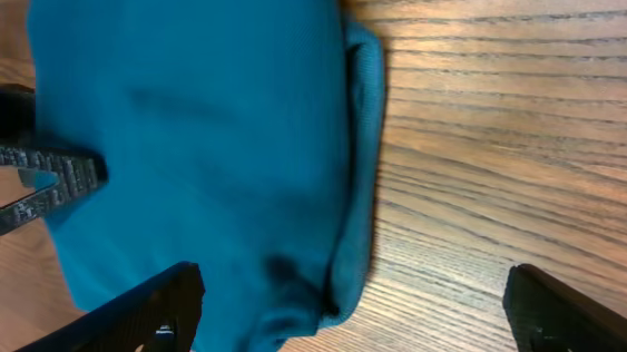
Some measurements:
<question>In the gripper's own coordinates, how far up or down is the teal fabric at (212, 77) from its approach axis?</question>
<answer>Up 3.0 centimetres</answer>
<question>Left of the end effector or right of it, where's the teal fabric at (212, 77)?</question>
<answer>Left</answer>
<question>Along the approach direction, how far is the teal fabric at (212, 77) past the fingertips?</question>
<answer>10.4 centimetres</answer>
